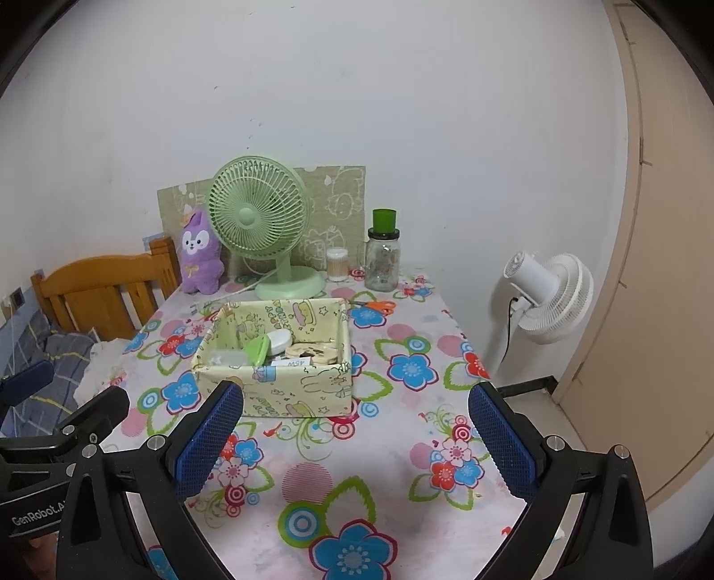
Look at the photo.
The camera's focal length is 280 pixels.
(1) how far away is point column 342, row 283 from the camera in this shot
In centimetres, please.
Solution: 69.0
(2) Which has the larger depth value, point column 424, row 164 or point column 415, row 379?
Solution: point column 424, row 164
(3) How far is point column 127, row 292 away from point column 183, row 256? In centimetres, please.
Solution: 36.5
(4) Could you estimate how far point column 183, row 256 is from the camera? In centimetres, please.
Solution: 61.6
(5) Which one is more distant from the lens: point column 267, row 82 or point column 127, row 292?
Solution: point column 127, row 292
